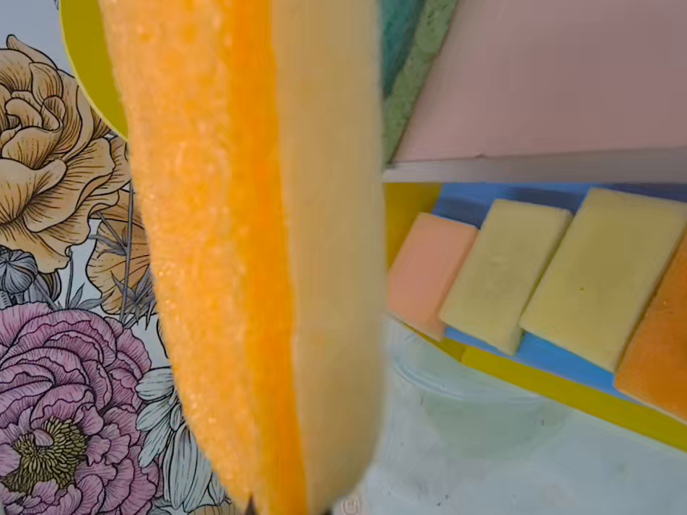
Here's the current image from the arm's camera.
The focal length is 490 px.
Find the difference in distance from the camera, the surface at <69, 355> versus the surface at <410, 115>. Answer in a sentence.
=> I'd say 433 millimetres.
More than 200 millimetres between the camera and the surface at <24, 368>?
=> Yes
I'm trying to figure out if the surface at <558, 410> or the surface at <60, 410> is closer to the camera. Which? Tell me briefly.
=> The surface at <558, 410>, it seems.
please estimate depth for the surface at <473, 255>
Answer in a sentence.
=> The camera is 449 millimetres from the surface at <473, 255>.
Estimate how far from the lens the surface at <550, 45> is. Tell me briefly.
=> 146 millimetres or so.
